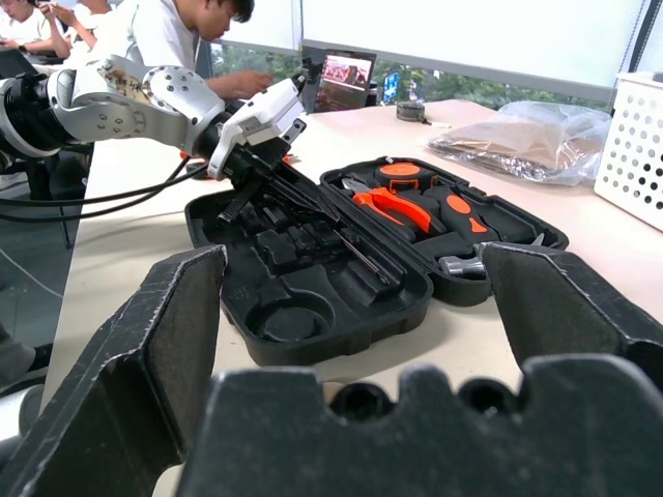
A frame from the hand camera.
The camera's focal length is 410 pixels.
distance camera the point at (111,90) 315 mm
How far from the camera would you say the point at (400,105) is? 846 mm
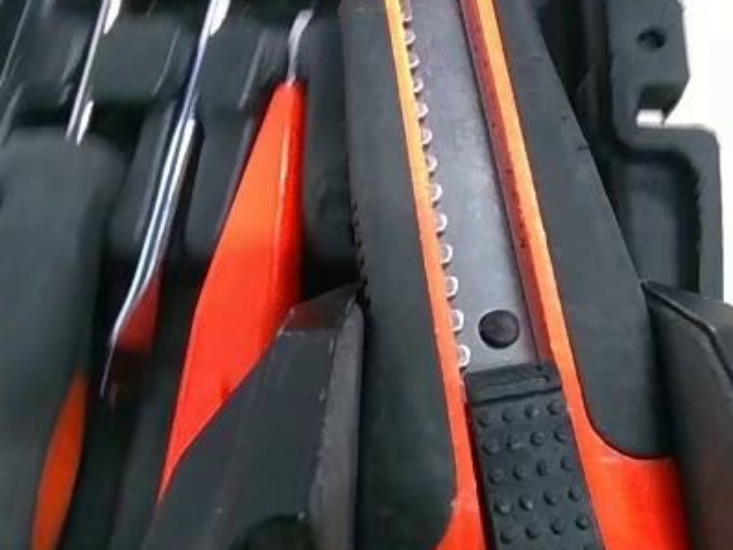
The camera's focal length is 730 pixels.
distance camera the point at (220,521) 62 mm
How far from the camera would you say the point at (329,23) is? 142 mm
